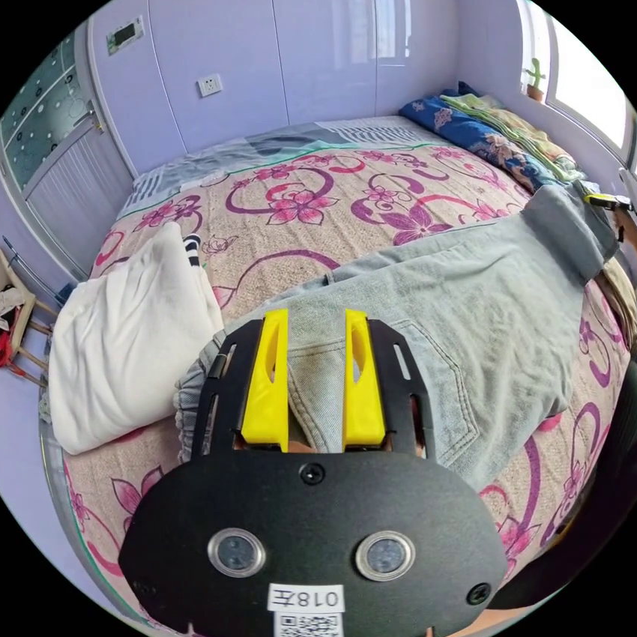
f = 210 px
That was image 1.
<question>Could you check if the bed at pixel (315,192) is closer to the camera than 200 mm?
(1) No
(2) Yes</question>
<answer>(1)</answer>
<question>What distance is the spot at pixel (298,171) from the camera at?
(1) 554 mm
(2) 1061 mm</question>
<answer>(1)</answer>
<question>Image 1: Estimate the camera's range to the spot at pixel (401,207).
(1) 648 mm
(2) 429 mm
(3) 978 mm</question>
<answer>(2)</answer>
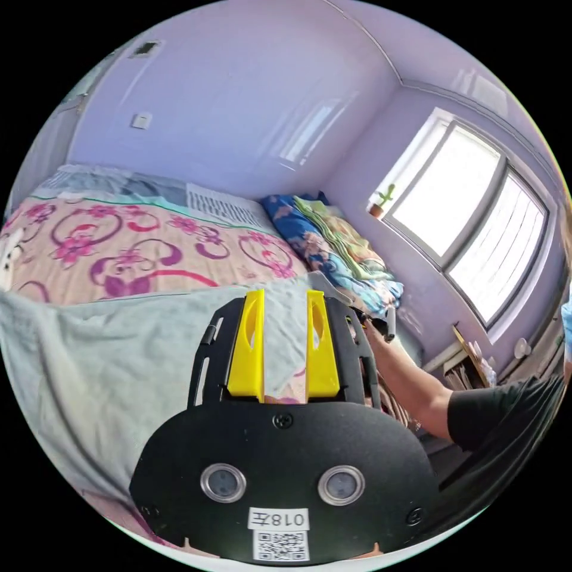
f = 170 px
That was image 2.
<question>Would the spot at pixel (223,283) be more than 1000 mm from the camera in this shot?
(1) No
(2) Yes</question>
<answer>(1)</answer>
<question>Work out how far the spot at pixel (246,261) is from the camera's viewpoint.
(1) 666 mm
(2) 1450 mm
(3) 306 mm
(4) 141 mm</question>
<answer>(1)</answer>
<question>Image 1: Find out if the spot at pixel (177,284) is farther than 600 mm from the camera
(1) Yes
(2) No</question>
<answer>(2)</answer>
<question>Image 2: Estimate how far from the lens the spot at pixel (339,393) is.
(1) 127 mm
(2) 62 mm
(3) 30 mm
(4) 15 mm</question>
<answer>(2)</answer>
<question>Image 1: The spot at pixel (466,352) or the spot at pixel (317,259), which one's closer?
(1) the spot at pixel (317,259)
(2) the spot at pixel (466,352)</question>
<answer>(2)</answer>
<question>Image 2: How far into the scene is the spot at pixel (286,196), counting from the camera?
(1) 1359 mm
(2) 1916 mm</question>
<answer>(1)</answer>
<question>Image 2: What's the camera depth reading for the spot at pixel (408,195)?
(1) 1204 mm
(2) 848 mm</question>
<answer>(1)</answer>
